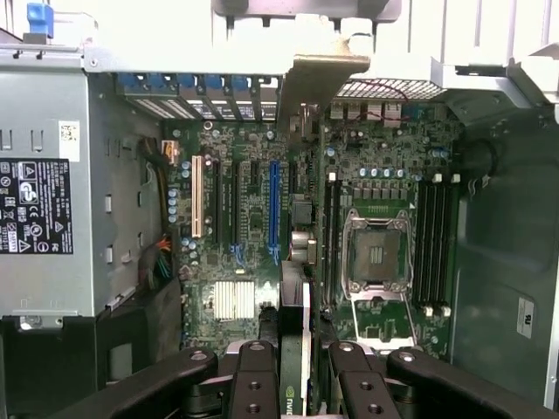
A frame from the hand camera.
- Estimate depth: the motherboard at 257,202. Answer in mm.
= 375
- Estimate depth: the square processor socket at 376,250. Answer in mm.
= 382
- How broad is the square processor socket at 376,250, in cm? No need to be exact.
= 5
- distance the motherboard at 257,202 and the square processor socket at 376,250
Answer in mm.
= 142
